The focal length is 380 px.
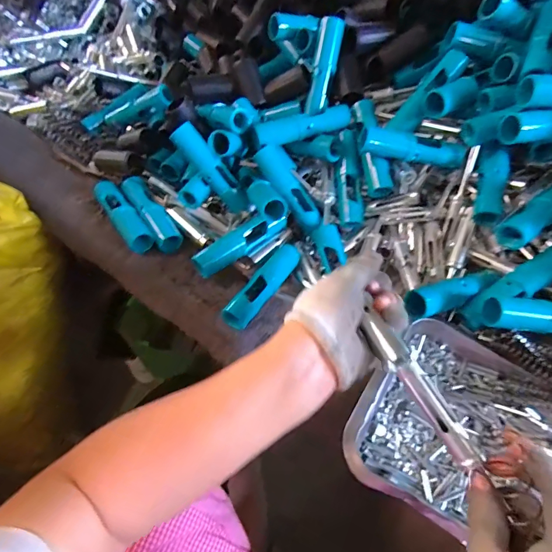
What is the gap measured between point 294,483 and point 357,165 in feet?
2.081

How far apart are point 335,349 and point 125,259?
0.318m

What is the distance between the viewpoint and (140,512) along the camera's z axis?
269 millimetres

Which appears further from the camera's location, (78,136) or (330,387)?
(78,136)

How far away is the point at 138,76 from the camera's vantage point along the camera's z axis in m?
0.677

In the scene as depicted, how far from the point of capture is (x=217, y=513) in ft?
1.561

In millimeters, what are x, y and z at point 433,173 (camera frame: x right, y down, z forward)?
(199, -130, 478)

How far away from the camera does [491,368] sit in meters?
0.379

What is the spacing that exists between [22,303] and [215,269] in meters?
0.343

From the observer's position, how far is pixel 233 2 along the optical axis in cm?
67.4

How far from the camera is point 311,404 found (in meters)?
0.270

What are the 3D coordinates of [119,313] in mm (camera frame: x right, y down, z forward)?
(-282, 67, 683)

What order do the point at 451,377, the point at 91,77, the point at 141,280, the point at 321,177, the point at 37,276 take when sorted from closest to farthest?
the point at 451,377 → the point at 141,280 → the point at 321,177 → the point at 37,276 → the point at 91,77

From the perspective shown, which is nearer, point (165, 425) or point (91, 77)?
point (165, 425)

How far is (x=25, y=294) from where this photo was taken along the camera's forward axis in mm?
563

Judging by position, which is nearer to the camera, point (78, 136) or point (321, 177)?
point (321, 177)

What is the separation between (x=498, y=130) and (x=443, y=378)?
0.873 ft

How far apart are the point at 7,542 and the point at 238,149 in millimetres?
416

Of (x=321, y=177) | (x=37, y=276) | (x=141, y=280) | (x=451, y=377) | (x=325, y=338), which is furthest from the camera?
(x=37, y=276)

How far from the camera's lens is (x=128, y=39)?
2.329ft

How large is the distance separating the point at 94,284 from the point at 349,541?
71.8cm

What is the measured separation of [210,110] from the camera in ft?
1.648

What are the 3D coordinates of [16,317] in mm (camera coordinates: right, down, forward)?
(-394, 63, 571)
